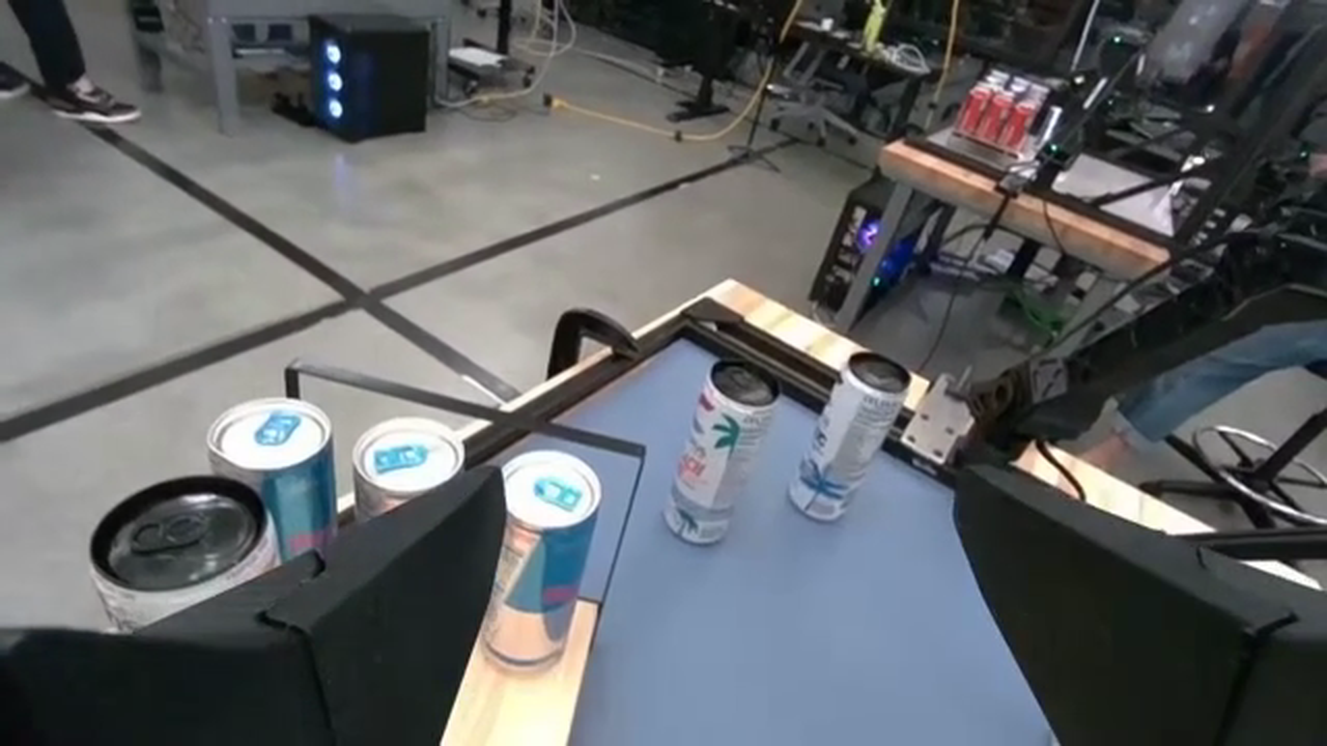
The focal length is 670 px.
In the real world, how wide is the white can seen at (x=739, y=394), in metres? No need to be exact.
I'd say 0.05 metres.
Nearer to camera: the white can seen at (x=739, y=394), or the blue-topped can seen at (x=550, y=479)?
The closer one is the blue-topped can.
